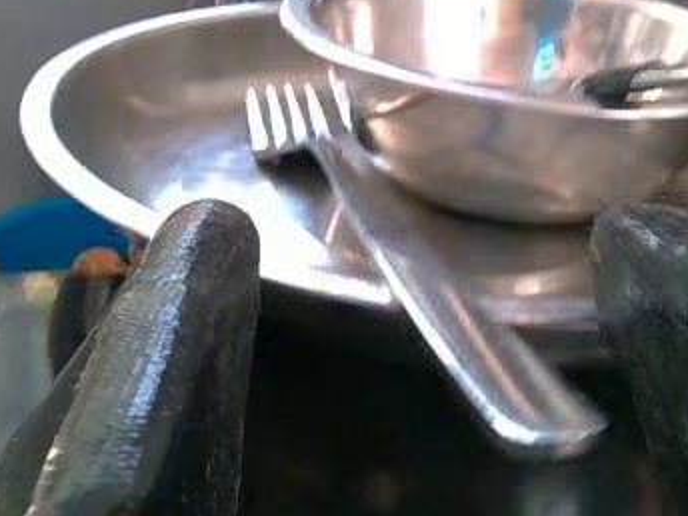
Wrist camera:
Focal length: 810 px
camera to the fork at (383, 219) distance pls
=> 15.7 centimeters.
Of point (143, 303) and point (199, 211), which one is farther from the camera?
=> Point (199, 211).
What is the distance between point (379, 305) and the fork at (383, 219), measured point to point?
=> 3.7 centimeters.
